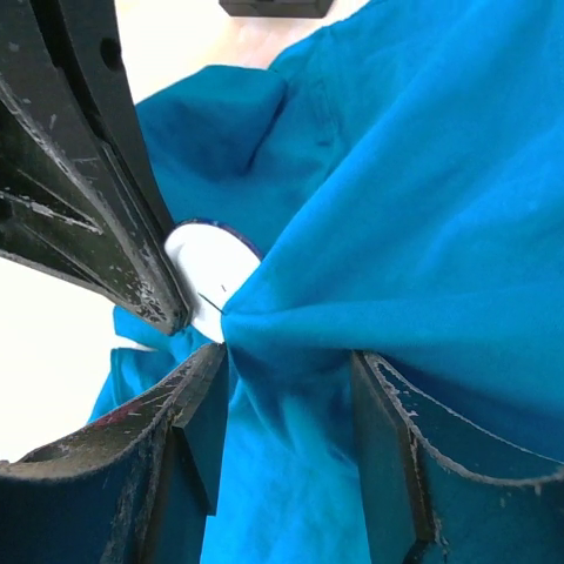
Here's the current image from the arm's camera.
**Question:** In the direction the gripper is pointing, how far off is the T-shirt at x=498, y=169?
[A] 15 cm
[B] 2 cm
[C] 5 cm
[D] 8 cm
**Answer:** C

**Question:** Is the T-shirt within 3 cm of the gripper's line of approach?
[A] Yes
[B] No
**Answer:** B

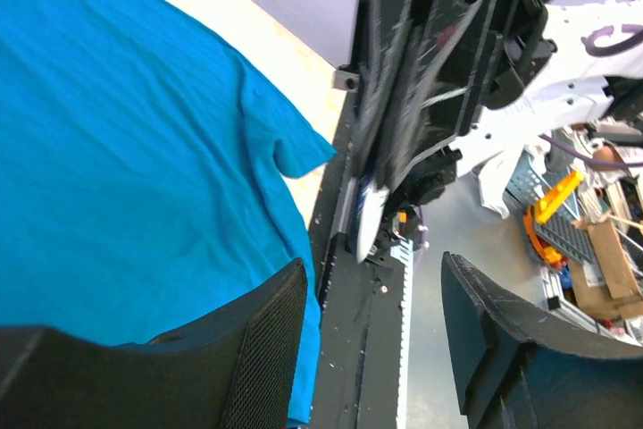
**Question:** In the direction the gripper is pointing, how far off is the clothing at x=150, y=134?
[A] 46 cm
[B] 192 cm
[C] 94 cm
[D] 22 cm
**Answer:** D

